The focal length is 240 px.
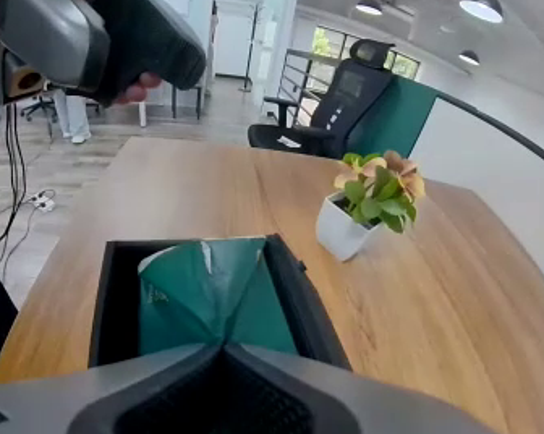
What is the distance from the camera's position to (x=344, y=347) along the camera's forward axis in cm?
23.0

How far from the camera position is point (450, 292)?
33.2cm

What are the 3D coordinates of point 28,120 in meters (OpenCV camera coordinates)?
(-2.982, -1.266, 2.043)

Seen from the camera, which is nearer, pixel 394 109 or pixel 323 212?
pixel 323 212

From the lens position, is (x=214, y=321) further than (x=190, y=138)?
No

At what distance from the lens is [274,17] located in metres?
2.99

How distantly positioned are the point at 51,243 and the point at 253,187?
51.81 inches

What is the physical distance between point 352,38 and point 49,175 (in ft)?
18.34

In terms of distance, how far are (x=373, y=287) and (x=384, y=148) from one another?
3.684ft

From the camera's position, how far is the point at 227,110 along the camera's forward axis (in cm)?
332.2

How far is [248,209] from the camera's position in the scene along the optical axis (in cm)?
35.8

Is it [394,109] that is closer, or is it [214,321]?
[214,321]

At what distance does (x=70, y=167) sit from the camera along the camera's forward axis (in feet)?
5.09

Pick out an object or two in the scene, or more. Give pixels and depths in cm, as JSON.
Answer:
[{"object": "box", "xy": [106, 302], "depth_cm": 11.6}, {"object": "wrapper", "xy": [211, 293], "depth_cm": 12.3}]

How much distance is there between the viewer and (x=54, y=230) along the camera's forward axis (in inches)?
41.95

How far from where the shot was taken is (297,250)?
31.9 centimetres

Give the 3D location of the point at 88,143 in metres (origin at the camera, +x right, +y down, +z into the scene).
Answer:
(-1.727, -0.730, 1.885)

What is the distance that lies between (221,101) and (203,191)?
150.75 inches
